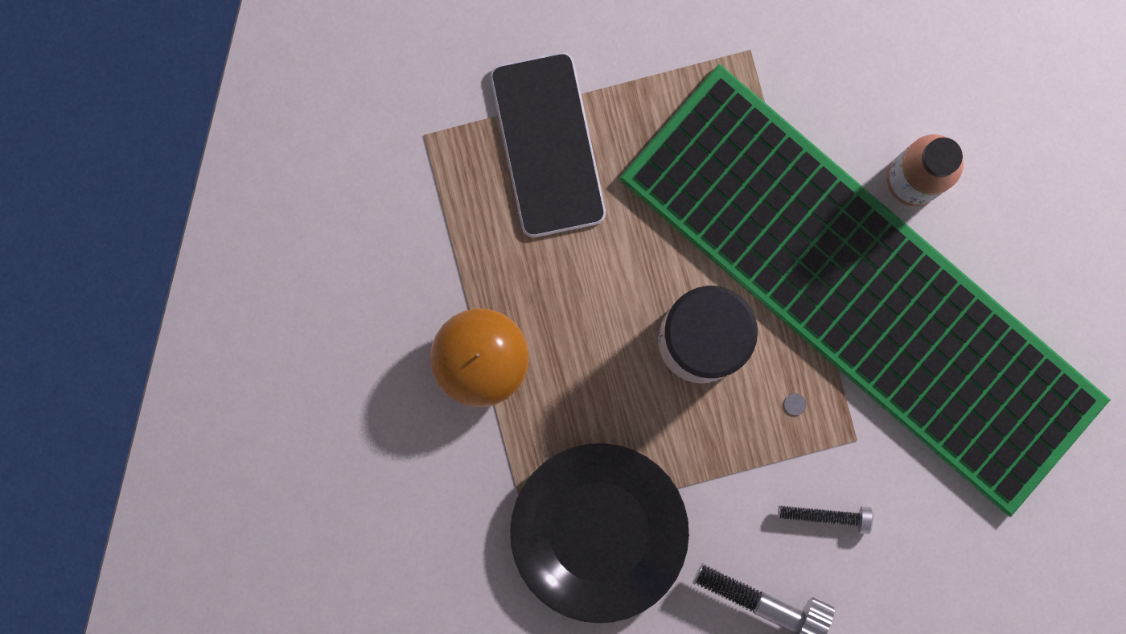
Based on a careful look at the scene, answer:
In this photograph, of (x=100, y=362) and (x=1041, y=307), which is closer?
(x=1041, y=307)

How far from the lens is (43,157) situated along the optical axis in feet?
8.476

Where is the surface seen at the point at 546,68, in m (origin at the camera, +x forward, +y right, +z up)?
(1.745, -0.014, 0.211)

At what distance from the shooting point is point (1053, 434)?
171.7cm

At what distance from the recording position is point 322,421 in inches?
68.22

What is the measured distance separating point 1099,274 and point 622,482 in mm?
442

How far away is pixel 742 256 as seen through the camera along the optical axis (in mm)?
1729

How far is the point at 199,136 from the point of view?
2.586 metres

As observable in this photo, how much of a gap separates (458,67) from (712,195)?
0.243 metres

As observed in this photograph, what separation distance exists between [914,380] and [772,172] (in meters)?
0.211

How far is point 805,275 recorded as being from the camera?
1.725 meters

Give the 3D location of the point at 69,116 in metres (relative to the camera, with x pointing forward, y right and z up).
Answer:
(2.587, -0.621, 0.253)

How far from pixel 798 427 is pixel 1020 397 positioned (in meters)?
0.187

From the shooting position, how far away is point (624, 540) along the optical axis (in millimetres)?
1722

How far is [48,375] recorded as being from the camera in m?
2.564

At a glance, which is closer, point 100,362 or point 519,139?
point 519,139
